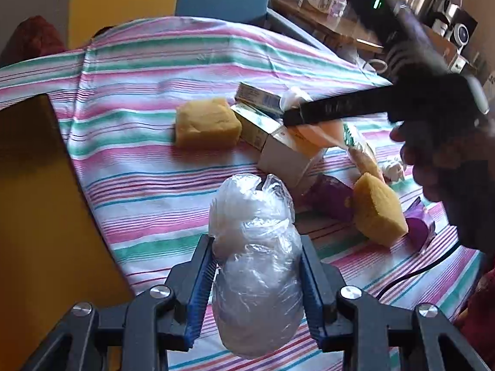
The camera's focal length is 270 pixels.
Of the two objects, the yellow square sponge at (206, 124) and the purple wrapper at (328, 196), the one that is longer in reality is the yellow square sponge.
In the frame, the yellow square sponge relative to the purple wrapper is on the left.
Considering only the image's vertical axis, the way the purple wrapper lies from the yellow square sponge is down.
